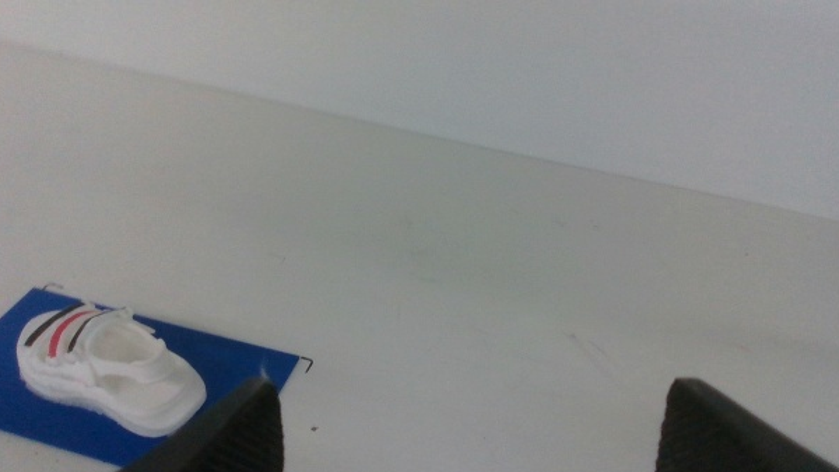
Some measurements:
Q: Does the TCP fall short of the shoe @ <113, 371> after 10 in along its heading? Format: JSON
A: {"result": false}
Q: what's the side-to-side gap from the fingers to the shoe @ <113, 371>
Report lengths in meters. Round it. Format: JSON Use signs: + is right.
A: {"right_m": -0.19}
